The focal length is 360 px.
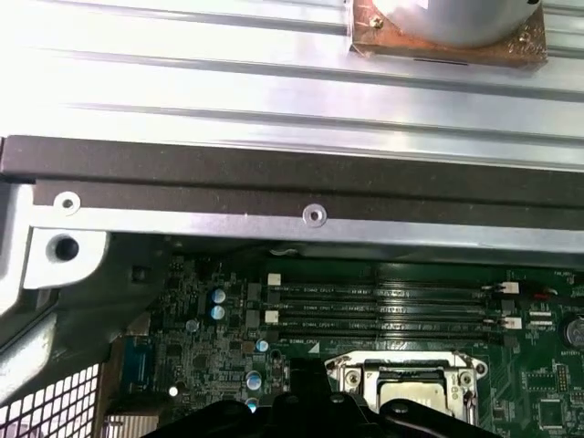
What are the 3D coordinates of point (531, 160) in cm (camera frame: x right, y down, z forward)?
(18.3, -4.8, 27.3)

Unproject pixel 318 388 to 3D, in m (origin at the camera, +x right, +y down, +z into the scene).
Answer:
(0.008, 0.053, 0.116)

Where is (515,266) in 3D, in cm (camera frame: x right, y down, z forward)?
(14.4, 2.8, 23.1)

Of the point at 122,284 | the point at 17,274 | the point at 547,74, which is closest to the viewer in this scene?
the point at 17,274

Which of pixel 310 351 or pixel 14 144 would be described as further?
pixel 310 351

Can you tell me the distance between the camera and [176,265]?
215 mm

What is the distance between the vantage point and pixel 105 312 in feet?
0.38

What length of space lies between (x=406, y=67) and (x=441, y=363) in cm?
21.3

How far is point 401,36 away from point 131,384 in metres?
0.29

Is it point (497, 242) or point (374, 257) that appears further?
point (374, 257)

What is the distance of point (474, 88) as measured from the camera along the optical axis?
0.918ft

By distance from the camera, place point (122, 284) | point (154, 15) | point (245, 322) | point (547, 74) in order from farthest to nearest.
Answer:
1. point (547, 74)
2. point (154, 15)
3. point (245, 322)
4. point (122, 284)

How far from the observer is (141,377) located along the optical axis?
0.647ft

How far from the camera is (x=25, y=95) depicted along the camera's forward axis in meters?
0.24

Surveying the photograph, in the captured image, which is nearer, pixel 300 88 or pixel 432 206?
pixel 432 206

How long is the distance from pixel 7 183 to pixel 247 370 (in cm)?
16.7

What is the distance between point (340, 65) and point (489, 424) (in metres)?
0.26

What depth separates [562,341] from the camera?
0.23 m

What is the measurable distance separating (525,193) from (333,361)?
0.16 meters

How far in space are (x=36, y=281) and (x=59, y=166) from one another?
23 millimetres

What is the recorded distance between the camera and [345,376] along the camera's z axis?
8.19 inches

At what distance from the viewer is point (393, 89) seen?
0.27 metres

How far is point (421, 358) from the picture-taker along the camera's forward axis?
21.6 centimetres
